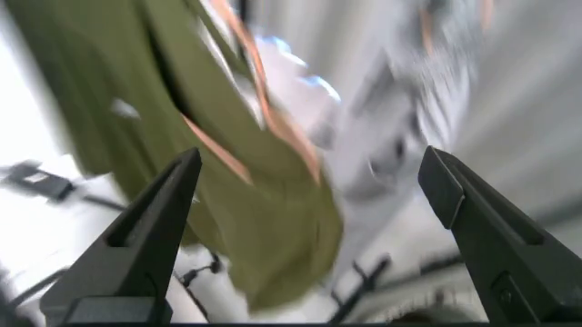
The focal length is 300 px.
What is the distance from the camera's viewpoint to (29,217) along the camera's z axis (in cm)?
102.7

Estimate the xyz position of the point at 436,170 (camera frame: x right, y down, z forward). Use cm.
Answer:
(6.8, 0.3, 13.5)

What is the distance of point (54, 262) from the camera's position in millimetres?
977

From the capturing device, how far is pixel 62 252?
994 millimetres

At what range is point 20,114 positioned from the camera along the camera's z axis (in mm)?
1205

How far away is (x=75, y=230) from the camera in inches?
40.74

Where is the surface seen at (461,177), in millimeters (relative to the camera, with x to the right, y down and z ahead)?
(71, 6, 120)

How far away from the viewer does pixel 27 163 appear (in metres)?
1.090

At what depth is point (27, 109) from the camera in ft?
4.003

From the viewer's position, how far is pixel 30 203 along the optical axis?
1.050m

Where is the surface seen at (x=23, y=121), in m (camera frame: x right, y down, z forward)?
(-1.093, -0.177, 1.194)

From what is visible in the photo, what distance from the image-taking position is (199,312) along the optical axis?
77.1 cm
